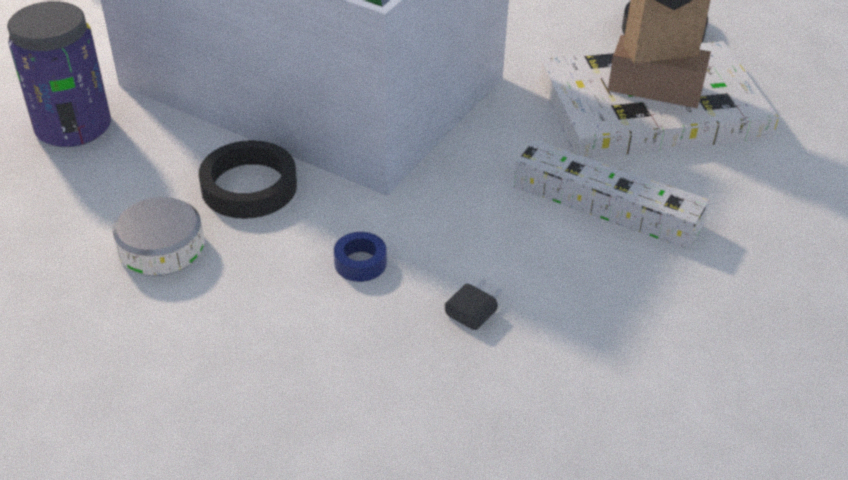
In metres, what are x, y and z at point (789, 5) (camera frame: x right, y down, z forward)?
(0.491, -0.315, 1.430)

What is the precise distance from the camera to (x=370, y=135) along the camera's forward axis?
1087 mm

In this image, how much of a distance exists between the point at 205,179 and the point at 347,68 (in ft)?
0.637

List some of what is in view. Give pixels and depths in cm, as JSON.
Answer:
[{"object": "box", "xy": [611, 194], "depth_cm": 108.1}, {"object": "plug", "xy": [472, 305], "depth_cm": 98.6}]

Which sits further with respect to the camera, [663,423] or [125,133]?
[125,133]

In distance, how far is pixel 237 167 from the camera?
116.0 cm

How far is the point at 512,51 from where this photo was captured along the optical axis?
1.337 meters

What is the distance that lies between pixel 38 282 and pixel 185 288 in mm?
142

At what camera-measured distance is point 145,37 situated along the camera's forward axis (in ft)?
3.901

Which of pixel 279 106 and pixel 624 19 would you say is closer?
pixel 279 106

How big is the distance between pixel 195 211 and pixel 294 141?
15.5 cm

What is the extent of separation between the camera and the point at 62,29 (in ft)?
3.606

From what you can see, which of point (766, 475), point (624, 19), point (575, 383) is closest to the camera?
point (766, 475)

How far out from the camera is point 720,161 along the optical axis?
1.181 meters

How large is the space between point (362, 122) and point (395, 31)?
11.2cm

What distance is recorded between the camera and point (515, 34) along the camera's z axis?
1.366 metres

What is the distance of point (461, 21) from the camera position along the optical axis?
44.50 inches

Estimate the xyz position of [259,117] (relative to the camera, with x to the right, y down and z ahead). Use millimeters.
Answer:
(-180, -134, 1165)
